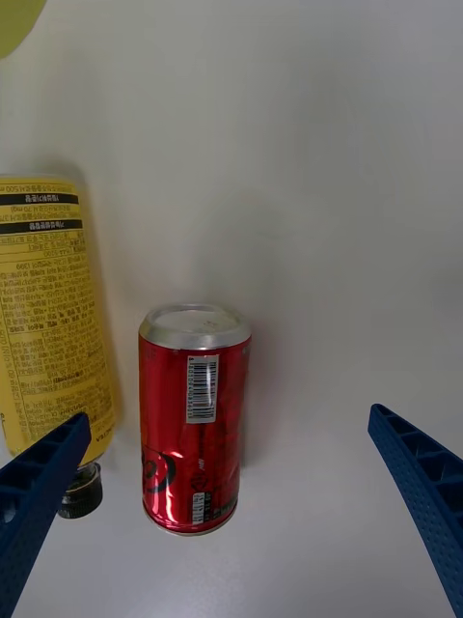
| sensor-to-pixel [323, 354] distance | 7.1 inches |
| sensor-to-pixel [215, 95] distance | 6.8 inches |
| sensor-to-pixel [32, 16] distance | 8.2 inches |
